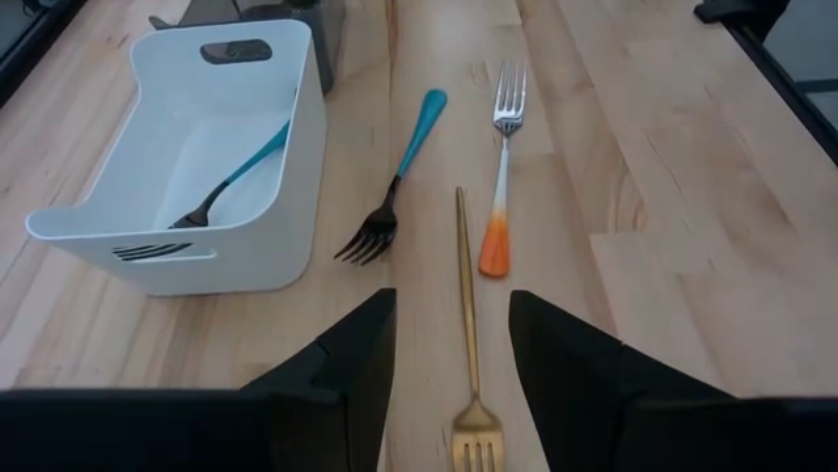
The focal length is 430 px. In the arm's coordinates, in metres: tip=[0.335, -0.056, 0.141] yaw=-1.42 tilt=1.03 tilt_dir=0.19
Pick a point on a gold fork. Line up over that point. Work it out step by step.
Gold fork: at (478, 430)
Going straight down, the gripper lands at: (458, 449)
Error right in the picture: about 0.012 m
Error up in the picture: about 0.009 m
Picture right, in the arm's axes = (cos(yaw), sin(yaw)) = (cos(-1.42), sin(-1.42)) = (0.150, -0.989)
Picture up, in the arm's axes = (-sin(yaw), cos(yaw)) = (0.989, 0.150)
Move = error right * picture right + error up * picture up = 0.012 * (0.150, -0.989) + 0.009 * (0.989, 0.150) = (0.011, -0.011) m
Target = tip + move = (0.335, -0.056) + (0.011, -0.011) = (0.346, -0.067) m
Distance to move = sqrt(0.011^2 + (-0.011)^2) = 0.016 m
Lined up before the move (within 0.02 m)? 0.016 < 0.02, so yes
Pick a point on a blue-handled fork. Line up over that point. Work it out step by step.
Blue-handled fork: at (373, 237)
Going straight down, the gripper lands at: (458, 449)
Error right in the picture: about -0.052 m
Error up in the picture: about 0.135 m
Picture right, in the arm's axes = (cos(yaw), sin(yaw)) = (cos(-1.42), sin(-1.42)) = (0.150, -0.989)
Picture up, in the arm's axes = (-sin(yaw), cos(yaw)) = (0.989, 0.150)
Move = error right * picture right + error up * picture up = -0.052 * (0.150, -0.989) + 0.135 * (0.989, 0.150) = (0.126, 0.072) m
Target = tip + move = (0.335, -0.056) + (0.126, 0.072) = (0.461, 0.016) m
Distance to move = sqrt(0.126^2 + 0.072^2) = 0.145 m
Lined up before the move (within 0.02 m)? 0.145 >= 0.02, so no
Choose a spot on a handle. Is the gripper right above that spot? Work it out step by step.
Handle: at (435, 102)
Going straight down, the gripper lands at: (458, 449)
Error right in the picture: about -0.005 m
Error up in the picture: about 0.277 m
Picture right, in the arm's axes = (cos(yaw), sin(yaw)) = (cos(-1.42), sin(-1.42)) = (0.150, -0.989)
Picture up, in the arm's axes = (-sin(yaw), cos(yaw)) = (0.989, 0.150)
Move = error right * picture right + error up * picture up = -0.005 * (0.150, -0.989) + 0.277 * (0.989, 0.150) = (0.273, 0.046) m
Target = tip + move = (0.335, -0.056) + (0.273, 0.046) = (0.608, -0.010) m
Distance to move = sqrt(0.273^2 + 0.046^2) = 0.277 m
Lined up (within 0.02 m)? 0.277 >= 0.02, so no
